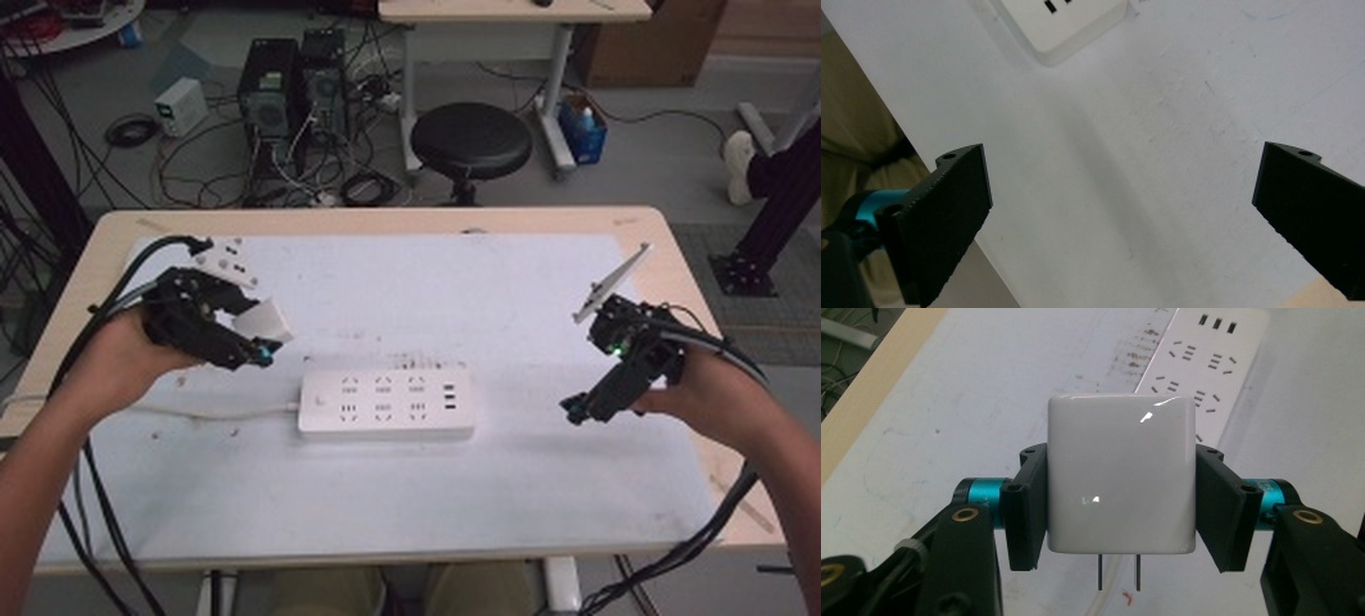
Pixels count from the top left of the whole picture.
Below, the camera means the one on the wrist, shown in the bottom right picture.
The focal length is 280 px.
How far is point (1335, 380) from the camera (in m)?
0.27
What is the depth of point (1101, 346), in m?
0.31
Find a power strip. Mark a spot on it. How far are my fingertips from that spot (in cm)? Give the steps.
Where the fingertips would meet: at (1116, 480), depth ≈ 11.4 cm
Power strip: at (1205, 362), depth ≈ 25.9 cm
Ahead = object depth - fingertip depth = 25.9 - 11.4 = 14.5 cm
Right of the fingertips ≈ 9.5 cm
Down from the fingertips ≈ -10.1 cm
Straight-line distance = √(ahead² + right² + down²) = √(14.5² + 9.5² + (-10.1)²) = 20.1 cm
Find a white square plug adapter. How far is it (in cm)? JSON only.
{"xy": [1120, 474], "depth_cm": 9.0}
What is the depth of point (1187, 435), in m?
0.09
